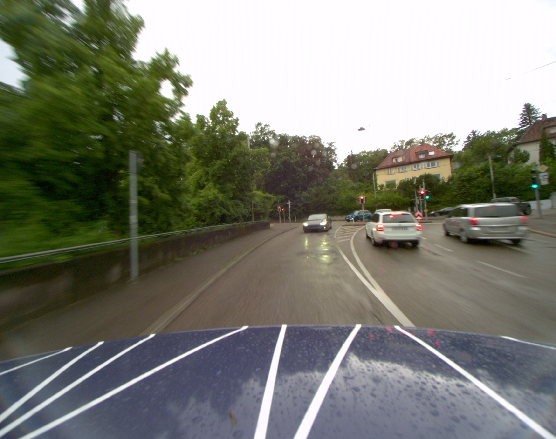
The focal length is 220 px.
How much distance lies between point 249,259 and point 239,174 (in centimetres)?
1027

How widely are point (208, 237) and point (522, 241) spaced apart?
1193cm

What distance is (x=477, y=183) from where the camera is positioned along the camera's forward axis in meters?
35.1

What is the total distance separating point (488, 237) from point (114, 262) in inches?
446

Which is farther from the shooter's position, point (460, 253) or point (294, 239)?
point (294, 239)

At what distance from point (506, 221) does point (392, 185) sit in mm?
44589

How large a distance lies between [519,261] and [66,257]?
39.2 ft

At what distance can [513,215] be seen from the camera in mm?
7501

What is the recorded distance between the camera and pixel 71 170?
701cm

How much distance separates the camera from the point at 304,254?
9028 millimetres

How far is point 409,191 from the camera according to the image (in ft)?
133

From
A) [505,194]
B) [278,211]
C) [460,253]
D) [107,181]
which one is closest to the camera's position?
[107,181]

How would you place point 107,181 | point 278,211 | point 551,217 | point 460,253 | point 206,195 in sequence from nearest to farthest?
point 107,181, point 460,253, point 206,195, point 551,217, point 278,211

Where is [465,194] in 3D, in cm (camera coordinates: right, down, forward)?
(3192, -431, 3624)

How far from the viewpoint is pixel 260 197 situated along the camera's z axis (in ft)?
74.3

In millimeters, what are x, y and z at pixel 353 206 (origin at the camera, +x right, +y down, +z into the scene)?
(15556, -2600, 44514)

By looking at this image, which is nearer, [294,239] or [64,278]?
[64,278]

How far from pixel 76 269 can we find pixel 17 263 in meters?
0.73

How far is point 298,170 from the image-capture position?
166 ft

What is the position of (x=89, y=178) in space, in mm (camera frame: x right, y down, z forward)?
(-5443, -1190, 6518)

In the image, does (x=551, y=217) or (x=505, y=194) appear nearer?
(x=551, y=217)

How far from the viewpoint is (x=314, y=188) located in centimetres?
5160

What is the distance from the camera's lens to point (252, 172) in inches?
676
